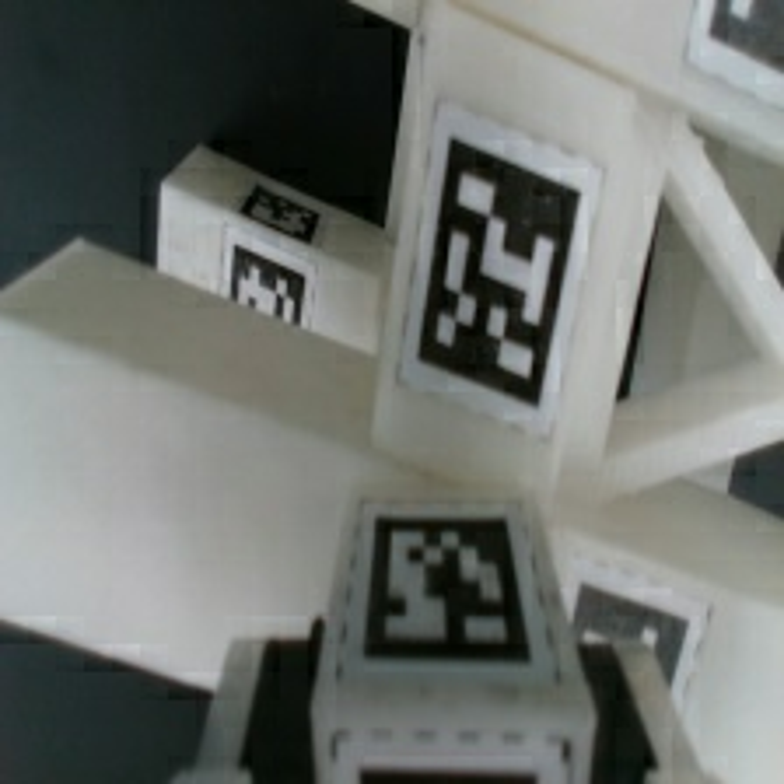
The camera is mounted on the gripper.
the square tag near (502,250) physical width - 0.024 m
